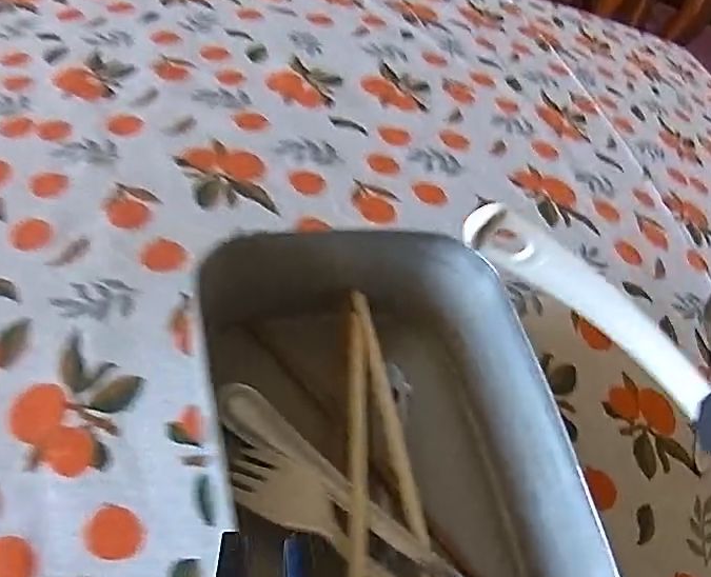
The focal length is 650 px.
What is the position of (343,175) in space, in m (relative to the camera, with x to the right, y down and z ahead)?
(-0.006, -0.065, 0.366)

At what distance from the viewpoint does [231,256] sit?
0.240 metres

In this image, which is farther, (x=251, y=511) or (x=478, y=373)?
(x=478, y=373)

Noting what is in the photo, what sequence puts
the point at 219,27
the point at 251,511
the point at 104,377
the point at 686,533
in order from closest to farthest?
the point at 251,511, the point at 104,377, the point at 686,533, the point at 219,27

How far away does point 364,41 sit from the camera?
49.0cm

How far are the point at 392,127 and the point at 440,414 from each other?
0.210 metres

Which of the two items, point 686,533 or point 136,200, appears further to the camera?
point 136,200

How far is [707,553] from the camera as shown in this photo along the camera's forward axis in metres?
0.263

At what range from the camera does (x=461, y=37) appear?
542 mm

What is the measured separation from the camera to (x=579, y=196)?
41.8 centimetres

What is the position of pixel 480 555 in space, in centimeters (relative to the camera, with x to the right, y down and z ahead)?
(5.1, 10.2, 23.5)

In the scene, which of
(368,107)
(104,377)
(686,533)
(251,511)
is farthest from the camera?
(368,107)

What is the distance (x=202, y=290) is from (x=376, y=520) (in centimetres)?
10.3

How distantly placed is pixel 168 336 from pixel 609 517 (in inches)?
8.31

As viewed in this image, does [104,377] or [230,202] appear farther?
[230,202]

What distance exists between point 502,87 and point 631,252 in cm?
17.7

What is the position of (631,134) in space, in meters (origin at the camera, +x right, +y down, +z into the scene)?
(0.236, -0.137, 0.509)

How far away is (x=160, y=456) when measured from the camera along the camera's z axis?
230mm

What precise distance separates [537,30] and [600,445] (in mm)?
474

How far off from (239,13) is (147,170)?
0.710ft

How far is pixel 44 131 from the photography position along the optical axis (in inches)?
13.38

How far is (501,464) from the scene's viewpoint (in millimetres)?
257

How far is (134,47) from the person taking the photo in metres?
0.418
